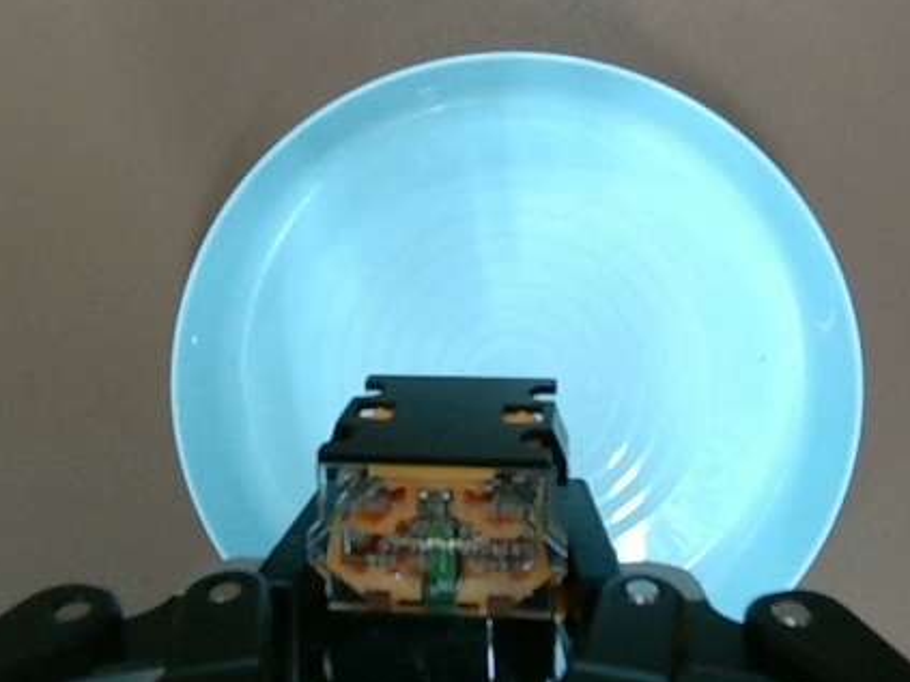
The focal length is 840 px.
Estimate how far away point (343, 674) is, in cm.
11.8
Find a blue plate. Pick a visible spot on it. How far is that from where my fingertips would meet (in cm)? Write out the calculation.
Where the fingertips would meet: at (453, 552), depth ≈ 16.4 cm
Blue plate: at (534, 216), depth ≈ 23.4 cm
Forward = object depth - fingertip depth = 23.4 - 16.4 = 7.0 cm
Right of the fingertips ≈ 1.8 cm
Down from the fingertips ≈ -6.8 cm
Total distance = √(forward² + right² + down²) = √(7.0² + 1.8² + (-6.8)²) = 9.9 cm
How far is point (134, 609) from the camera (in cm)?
25.7
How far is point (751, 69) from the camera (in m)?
0.230
